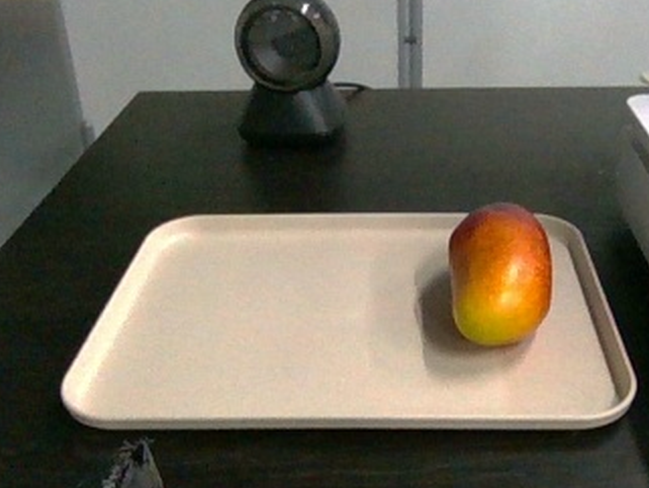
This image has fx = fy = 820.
[request] quick check: point [249, 55] or the oval dark red mango at [502, 274] closer to cam?
[reply] oval dark red mango at [502, 274]
[request] I need to know which is nearer the camera, point [128, 154] or point [464, 363].
[reply] point [464, 363]
[request] The flat beige rectangular tray at [267, 343] — depth in centimeters? Digits only.
[reply] 48.0
[request] depth of point [571, 262]
In centimeters, please. Digits only.
[reply] 52.9
[request] Work out how far the flat beige rectangular tray at [267, 343] is from the oval dark red mango at [502, 274]. In centimeters, please. Digits only.
[reply] 14.3
[request] Report the depth value at point [306, 235]. In centimeters, please. Digits only.
[reply] 59.3
[request] What's the distance from my viewpoint to point [455, 353] in centimeters? Digits only.
[reply] 45.5
